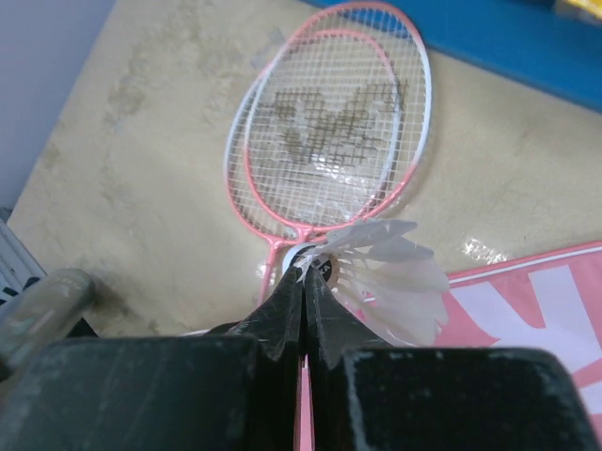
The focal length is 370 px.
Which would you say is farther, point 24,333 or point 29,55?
point 29,55

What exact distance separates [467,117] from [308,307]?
30.1 centimetres

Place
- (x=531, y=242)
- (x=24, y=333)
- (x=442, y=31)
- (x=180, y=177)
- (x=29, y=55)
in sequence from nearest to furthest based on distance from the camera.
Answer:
(x=531, y=242), (x=442, y=31), (x=24, y=333), (x=180, y=177), (x=29, y=55)

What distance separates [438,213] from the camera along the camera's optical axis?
0.331 metres

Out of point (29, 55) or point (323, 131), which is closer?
point (323, 131)

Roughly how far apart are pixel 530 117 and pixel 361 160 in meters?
0.148

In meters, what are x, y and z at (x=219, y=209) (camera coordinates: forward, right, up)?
(0.440, -0.106, 0.025)

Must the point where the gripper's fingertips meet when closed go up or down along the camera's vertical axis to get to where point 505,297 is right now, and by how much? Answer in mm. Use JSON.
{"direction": "down", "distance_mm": 32}

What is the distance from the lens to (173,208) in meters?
0.474

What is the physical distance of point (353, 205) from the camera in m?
0.359

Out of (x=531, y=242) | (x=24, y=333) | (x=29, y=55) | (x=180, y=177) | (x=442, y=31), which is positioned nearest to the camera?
(x=531, y=242)

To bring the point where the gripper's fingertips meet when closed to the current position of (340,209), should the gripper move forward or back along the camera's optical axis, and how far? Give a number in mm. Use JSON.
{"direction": "forward", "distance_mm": 215}

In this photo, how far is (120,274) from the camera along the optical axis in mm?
498

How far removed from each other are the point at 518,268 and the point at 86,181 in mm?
585

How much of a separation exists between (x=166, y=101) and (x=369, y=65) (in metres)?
0.293

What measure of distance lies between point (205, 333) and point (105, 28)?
0.537 metres

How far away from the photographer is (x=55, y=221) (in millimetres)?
581

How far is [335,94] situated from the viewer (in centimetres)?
38.3

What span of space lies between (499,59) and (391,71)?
0.313ft

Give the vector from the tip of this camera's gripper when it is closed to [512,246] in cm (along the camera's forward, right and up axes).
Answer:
(15.2, 16.8, 0.5)

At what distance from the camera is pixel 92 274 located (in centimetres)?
52.3

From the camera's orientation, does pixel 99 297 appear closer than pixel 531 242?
No

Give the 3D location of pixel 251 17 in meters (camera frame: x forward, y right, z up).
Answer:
(0.467, -0.072, 0.273)

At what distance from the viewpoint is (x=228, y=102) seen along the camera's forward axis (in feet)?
1.513

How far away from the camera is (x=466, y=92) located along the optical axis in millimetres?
337

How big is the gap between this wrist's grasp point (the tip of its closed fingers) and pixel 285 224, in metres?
0.228

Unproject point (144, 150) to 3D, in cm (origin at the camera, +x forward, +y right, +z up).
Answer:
(51.6, -23.0, 11.3)
